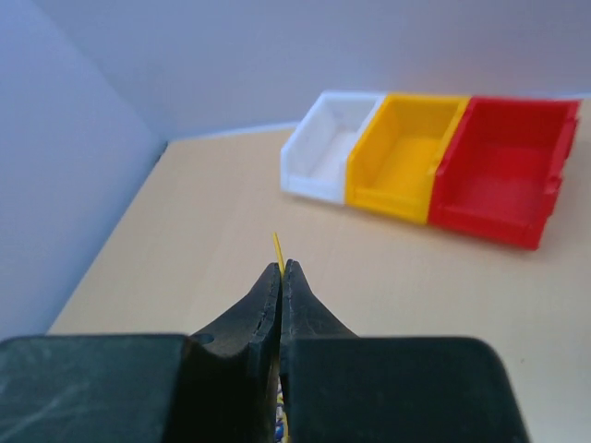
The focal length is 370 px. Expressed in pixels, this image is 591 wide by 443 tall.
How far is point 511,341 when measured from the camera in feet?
1.196

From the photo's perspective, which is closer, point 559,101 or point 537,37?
point 559,101

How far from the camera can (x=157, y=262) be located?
65.0cm

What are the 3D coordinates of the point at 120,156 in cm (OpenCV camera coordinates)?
(-41.4, -15.9, 85.0)

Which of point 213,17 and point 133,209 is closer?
point 213,17

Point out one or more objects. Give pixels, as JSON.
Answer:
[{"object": "single yellow cable", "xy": [276, 245]}]

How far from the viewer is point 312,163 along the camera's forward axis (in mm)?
627

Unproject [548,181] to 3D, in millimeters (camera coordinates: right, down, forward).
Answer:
(255, -43, 366)

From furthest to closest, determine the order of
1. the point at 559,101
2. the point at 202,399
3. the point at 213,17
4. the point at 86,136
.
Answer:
1. the point at 86,136
2. the point at 213,17
3. the point at 559,101
4. the point at 202,399

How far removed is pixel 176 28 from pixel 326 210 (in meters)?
0.412

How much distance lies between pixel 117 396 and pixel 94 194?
0.880 m

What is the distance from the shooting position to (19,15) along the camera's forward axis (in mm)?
668

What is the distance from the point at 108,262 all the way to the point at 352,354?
2.537 feet

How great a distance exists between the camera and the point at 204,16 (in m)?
0.590

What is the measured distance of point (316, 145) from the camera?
2.058ft

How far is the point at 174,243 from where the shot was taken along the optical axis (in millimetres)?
663

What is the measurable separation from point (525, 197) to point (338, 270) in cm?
24.8

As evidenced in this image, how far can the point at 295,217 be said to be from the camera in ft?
1.909
